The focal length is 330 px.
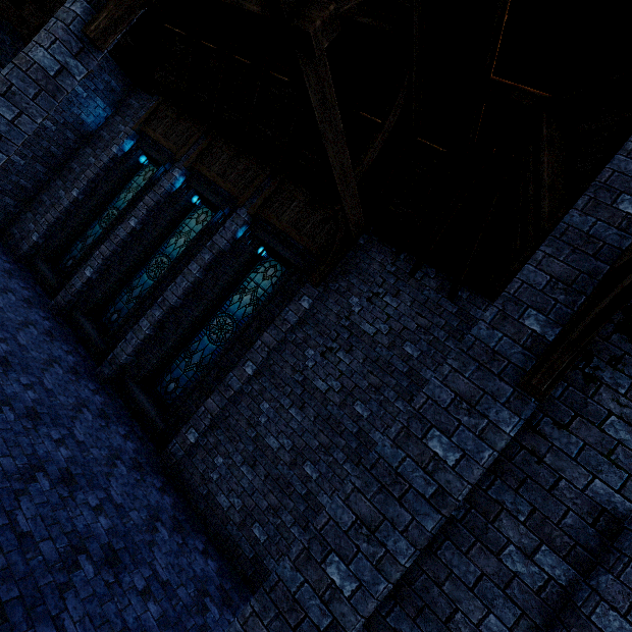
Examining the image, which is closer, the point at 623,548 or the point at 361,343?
the point at 623,548

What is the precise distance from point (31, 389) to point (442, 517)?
7620mm

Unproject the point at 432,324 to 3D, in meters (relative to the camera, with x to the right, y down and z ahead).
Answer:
(2.35, 0.18, 6.59)

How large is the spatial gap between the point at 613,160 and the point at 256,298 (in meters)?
6.86

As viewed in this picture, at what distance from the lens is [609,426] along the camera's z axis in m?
3.00

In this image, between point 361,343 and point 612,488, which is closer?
point 612,488

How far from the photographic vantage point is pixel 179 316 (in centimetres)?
853

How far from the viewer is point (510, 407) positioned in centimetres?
299

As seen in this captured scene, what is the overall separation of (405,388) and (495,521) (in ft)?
11.2

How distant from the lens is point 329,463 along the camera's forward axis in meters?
6.36

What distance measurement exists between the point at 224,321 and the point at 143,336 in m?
2.12

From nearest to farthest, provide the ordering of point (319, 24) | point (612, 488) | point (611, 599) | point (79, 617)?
1. point (611, 599)
2. point (612, 488)
3. point (319, 24)
4. point (79, 617)

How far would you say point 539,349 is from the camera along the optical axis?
3.06 m

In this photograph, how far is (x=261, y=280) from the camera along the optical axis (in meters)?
8.46

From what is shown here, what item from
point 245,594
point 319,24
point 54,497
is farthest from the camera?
point 245,594

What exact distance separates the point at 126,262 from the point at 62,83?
18.3 ft

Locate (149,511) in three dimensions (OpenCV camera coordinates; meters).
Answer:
(-3.07, 3.60, 5.98)

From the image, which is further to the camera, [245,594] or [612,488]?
[245,594]

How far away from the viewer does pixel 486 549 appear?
9.75 ft

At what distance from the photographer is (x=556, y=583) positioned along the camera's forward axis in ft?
9.15

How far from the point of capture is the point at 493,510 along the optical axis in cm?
304

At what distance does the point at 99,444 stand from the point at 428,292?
7342 mm

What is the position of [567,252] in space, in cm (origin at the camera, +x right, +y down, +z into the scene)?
(248, -63, 324)
